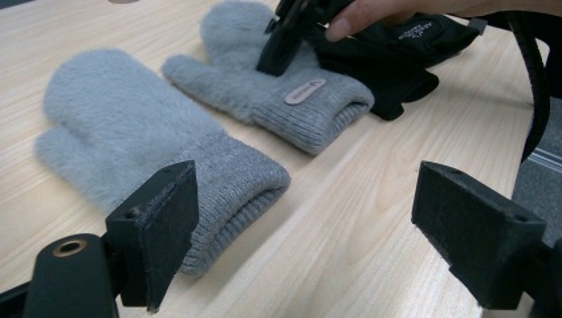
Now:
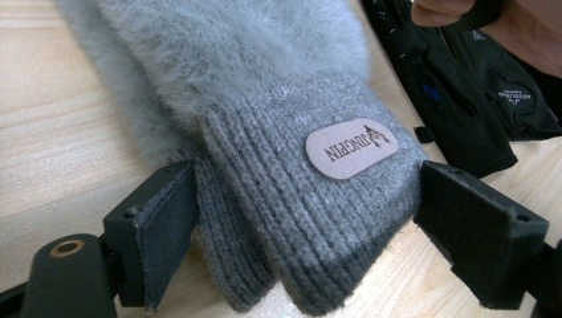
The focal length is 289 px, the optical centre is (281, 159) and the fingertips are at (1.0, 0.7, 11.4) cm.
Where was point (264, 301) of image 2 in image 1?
[231, 280]
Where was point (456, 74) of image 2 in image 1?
[354, 47]
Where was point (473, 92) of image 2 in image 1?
[373, 50]
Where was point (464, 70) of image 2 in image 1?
[361, 41]
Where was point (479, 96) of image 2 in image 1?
[379, 50]
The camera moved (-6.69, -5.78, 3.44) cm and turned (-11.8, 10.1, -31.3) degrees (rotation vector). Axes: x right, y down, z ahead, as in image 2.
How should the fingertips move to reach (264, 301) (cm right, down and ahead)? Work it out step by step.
Match in image 1: (231, 280)
Lens distortion: small
With the camera's turn undone = (231, 280) rotated by (11.8, -10.1, 31.3) degrees = (141, 166)
Shift in y = 166 - 301 = -135 px
Pixels from centre = 166 - 159 = 7 px
Depth = (focal length * move down - pixels from centre * move ahead) / shift = (289 * (-5.78) - 7 * 3.44) / (-135) = (-1670.42 - 24.08) / (-135) = -1694.5 / (-135) = 12.6 cm
Right of the camera = (x - centre x) * depth / focal length = (264 - 281) * 12.6 / 289 = -0.7 cm
Down from the camera = (y - centre y) * depth / focal length = (301 - 159) * 12.6 / 289 = 6.2 cm
From the fingertips = (right, down, depth) - fingertips = (-0.7, 6.2, 12.6) - (1.0, 0.7, 11.4) = (-1.7, 5.5, 1.2) cm
Between the fingers? no
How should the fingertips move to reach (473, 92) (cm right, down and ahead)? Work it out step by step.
Match in image 1: (373, 50)
Lens distortion: small
With the camera's turn undone = (373, 50) rotated by (11.8, -10.1, 31.3) degrees = (386, 42)
Shift in x = 386 - 473 = -87 px
Pixels from centre = 386 - 281 = 105 px
Depth = (focal length * move right - pixels from centre * move ahead) / shift = (289 * (-6.69) - 105 * 3.44) / (-87) = (-1933.41 - 361.2) / (-87) = -2294.61 / (-87) = 26.4 cm
Right of the camera ~ 17.8 cm
Down from the camera ~ -6.2 cm
From the fingertips = (right, down, depth) - fingertips = (17.8, -6.2, 26.4) - (1.0, 0.7, 11.4) = (16.8, -6.9, 15.0) cm
Between the fingers? no
